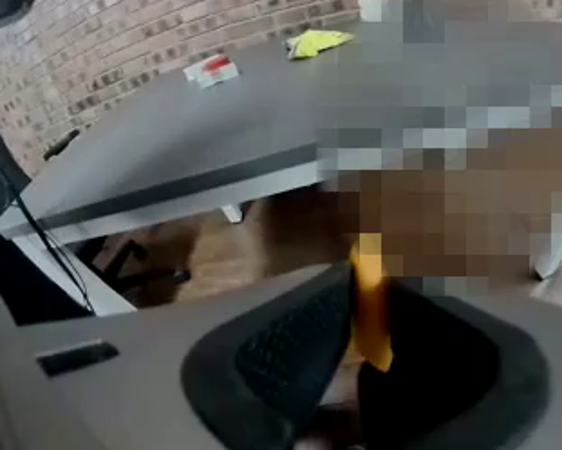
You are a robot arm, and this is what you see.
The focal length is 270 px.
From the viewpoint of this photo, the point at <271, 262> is 122 cm away.
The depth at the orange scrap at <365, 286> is 10 cm.
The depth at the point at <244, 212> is 149 cm.
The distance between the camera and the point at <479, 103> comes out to 22 cm.
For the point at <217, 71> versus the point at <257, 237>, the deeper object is the point at <257, 237>.
